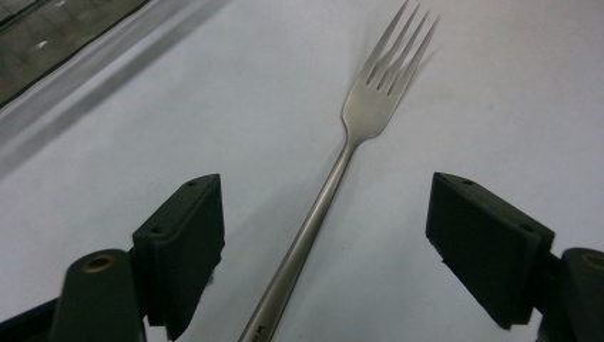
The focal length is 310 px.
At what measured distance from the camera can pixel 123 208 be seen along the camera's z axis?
136 mm

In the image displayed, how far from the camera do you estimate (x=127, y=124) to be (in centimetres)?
14.3

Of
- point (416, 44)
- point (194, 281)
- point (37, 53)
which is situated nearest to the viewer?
point (194, 281)

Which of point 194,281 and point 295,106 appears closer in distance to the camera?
point 194,281

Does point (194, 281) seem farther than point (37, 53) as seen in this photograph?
No

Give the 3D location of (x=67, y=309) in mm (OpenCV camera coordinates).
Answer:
(-38, 22, 49)

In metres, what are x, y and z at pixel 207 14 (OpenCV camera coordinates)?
(-0.048, -0.079, 0.155)

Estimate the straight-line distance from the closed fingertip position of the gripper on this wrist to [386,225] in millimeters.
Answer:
46

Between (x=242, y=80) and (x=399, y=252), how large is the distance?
11.0 cm

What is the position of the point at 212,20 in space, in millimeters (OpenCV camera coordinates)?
(-45, -76, 154)

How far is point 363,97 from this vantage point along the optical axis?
153 mm

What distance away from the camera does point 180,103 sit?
14.6 cm

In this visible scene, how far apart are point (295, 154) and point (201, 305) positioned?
3.07 inches

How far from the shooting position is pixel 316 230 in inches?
5.50

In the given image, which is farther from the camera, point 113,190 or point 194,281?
point 113,190

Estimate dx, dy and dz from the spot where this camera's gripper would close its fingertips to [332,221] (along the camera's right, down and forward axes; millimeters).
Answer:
(4, 15, 28)

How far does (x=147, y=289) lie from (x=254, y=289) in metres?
0.076

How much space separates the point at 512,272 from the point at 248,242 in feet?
0.327

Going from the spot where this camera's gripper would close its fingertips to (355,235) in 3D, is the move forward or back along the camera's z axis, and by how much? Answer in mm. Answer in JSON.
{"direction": "forward", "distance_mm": 28}

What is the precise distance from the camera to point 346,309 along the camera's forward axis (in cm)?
13.6

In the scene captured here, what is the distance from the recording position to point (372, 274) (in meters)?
0.139

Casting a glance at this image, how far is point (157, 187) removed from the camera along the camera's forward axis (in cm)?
13.9

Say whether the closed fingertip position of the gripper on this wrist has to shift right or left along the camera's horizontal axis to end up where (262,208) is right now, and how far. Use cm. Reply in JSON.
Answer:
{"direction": "left", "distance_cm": 2.7}

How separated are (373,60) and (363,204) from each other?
0.241ft

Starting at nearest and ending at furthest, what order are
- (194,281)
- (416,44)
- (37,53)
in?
(194,281), (37,53), (416,44)

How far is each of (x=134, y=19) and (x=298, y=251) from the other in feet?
0.451

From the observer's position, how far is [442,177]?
0.092 metres
